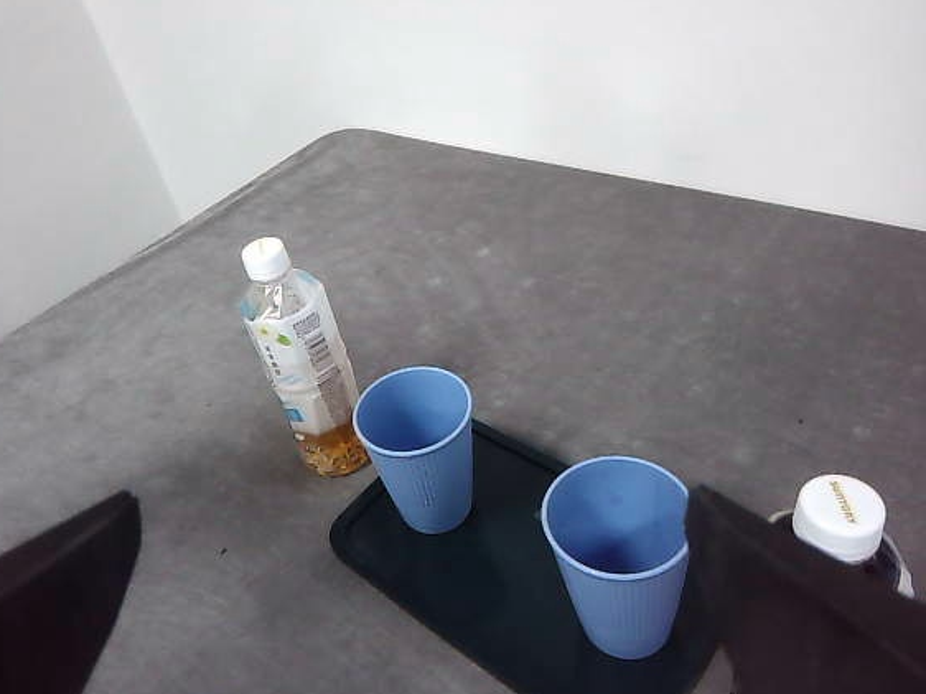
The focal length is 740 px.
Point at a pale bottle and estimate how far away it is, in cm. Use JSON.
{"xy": [297, 361], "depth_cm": 53.7}
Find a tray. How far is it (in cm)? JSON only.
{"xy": [498, 602], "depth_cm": 50.1}
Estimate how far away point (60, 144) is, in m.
1.281
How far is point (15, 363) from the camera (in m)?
0.821
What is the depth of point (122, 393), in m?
0.749
